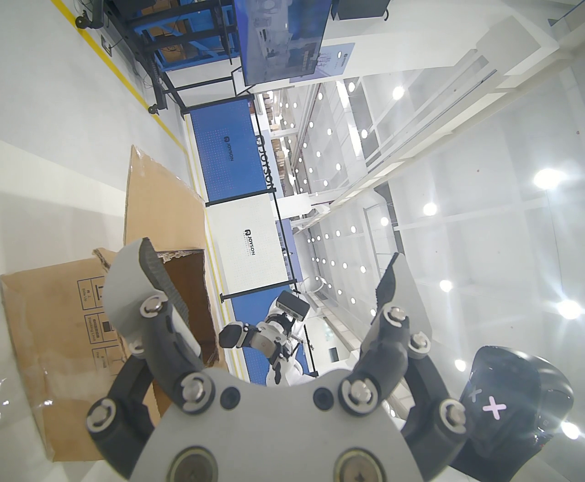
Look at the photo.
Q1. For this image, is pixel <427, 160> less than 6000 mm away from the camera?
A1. Yes.

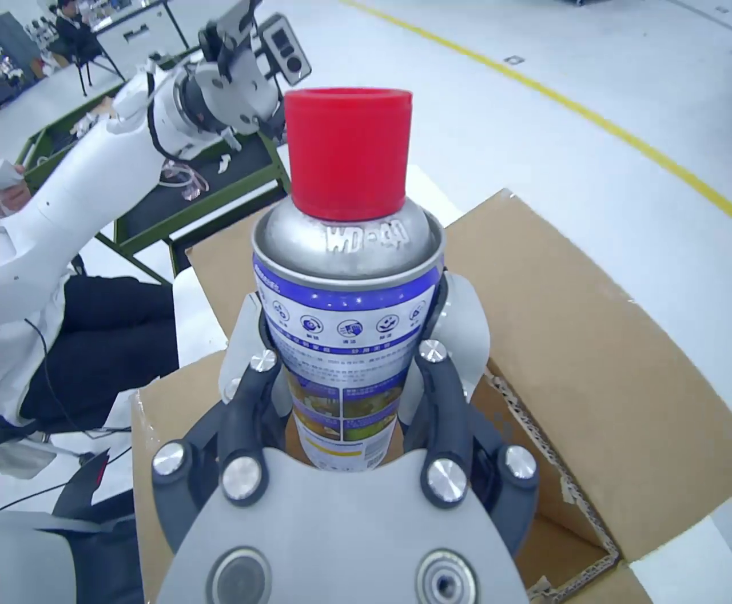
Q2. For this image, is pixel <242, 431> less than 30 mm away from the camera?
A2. No.

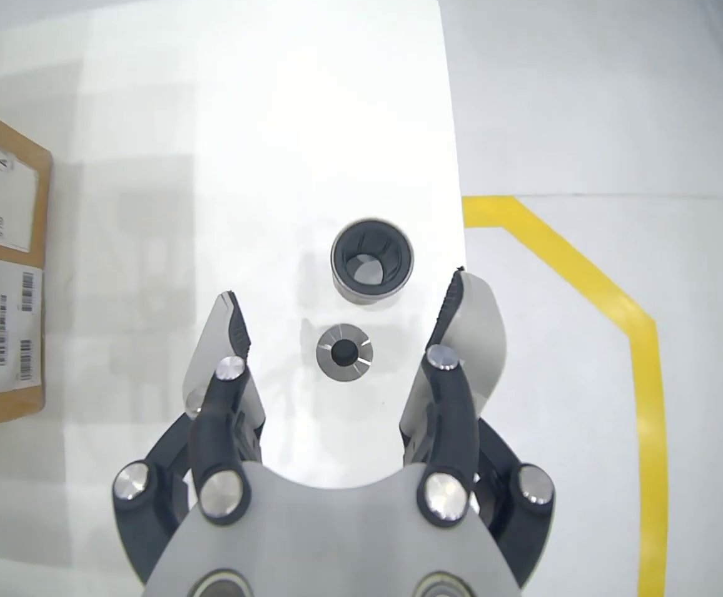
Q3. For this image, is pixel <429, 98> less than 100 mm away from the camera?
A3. No.

